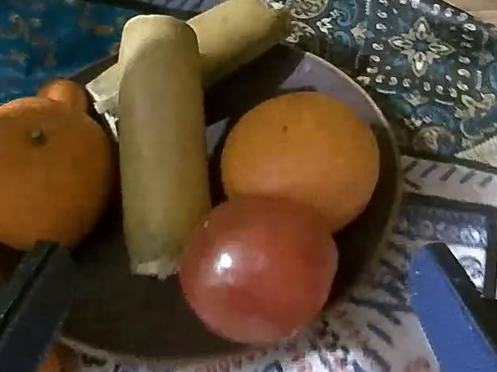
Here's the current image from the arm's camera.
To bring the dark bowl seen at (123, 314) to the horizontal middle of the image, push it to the right.
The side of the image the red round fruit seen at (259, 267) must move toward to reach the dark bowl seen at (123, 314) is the left.
